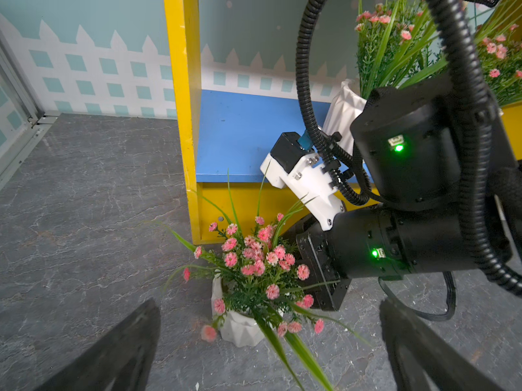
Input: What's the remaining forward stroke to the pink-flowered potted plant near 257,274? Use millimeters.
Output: About 60 mm, forward only.
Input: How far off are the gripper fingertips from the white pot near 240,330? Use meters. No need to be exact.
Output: My estimate: 0.18 m.
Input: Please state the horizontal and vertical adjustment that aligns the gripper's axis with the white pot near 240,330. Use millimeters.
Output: It's 31 mm left and 153 mm down in the gripper's frame.
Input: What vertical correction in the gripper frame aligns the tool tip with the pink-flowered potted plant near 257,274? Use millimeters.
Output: Move 43 mm down.
